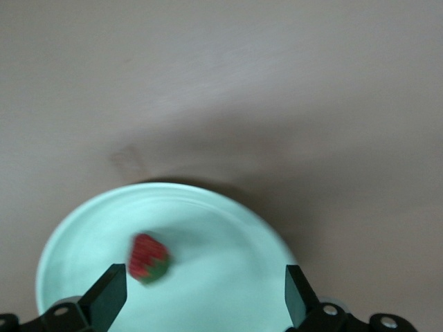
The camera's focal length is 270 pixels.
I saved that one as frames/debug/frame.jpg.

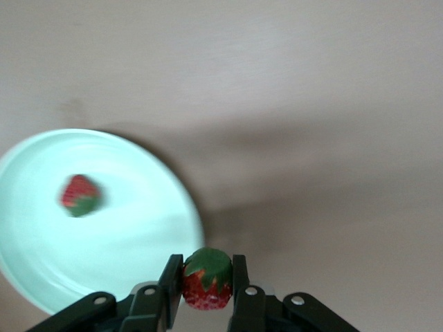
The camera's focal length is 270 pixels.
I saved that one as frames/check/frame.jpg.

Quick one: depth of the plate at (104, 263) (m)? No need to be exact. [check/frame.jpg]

Depth: 0.27 m.

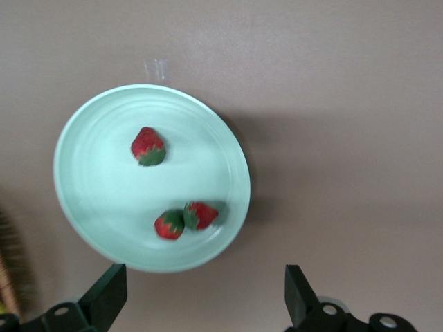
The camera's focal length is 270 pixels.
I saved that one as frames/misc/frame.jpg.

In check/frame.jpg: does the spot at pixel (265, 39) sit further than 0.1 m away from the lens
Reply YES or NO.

YES

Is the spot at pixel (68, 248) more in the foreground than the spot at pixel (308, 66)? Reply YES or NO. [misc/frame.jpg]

NO

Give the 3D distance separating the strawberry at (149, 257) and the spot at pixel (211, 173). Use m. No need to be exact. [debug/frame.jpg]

Approximately 0.08 m.

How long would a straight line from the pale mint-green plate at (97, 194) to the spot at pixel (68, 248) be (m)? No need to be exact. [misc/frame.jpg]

Roughly 0.09 m.

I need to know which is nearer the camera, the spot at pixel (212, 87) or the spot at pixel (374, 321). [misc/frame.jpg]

It looks like the spot at pixel (374, 321) is nearer.

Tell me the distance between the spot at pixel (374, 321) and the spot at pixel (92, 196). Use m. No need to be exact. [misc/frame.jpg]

Around 0.28 m, point to point.

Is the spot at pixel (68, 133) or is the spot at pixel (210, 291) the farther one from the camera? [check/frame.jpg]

The spot at pixel (68, 133), I'd say.

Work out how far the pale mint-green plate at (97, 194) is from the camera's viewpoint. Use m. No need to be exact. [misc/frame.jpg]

It's about 0.29 m away.

